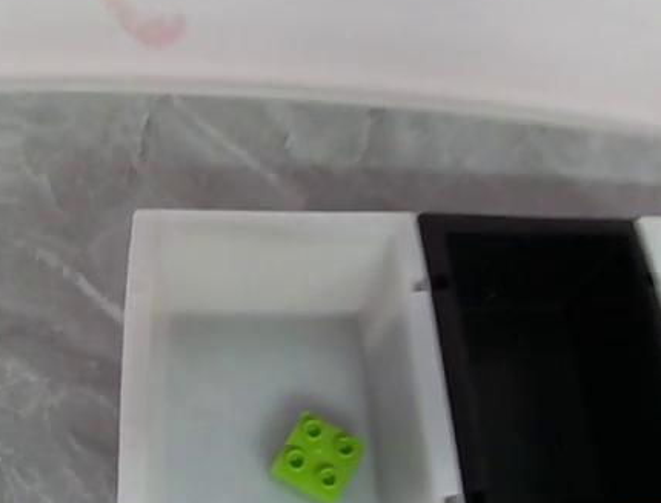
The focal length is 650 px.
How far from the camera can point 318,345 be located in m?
0.32

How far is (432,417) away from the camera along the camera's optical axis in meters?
0.23

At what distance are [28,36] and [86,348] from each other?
217 millimetres

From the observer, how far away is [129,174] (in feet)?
1.18

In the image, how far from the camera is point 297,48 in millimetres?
406

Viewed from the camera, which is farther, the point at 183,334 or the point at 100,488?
the point at 183,334

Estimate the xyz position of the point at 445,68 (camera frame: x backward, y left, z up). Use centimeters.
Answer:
(-42.7, -7.9, 12.6)

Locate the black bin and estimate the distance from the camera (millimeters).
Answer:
[558, 402], 326 millimeters

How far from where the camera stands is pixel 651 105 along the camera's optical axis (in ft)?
1.51

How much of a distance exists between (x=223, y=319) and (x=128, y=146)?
0.13 metres

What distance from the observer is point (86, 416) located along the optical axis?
0.938ft

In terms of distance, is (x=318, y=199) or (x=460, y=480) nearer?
(x=460, y=480)

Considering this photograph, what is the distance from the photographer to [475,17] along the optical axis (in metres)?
0.39

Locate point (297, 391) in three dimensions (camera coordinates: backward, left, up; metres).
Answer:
(-0.309, 0.016, -0.068)

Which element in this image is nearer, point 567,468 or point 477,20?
point 567,468

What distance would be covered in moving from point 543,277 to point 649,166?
0.625ft

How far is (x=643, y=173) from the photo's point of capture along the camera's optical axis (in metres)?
0.43

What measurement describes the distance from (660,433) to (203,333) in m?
0.23
